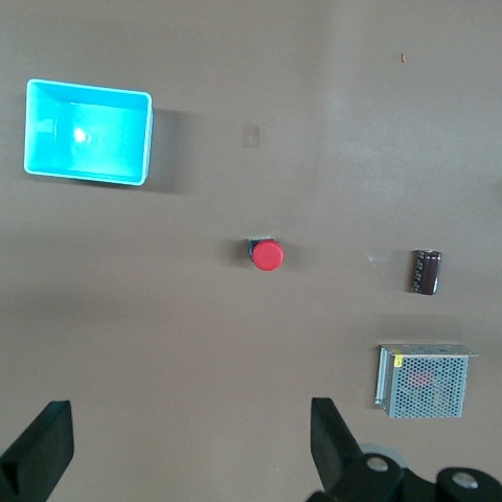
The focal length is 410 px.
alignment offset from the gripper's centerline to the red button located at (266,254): right 7cm, then up 3cm
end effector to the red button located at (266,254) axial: 35cm
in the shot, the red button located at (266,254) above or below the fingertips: above
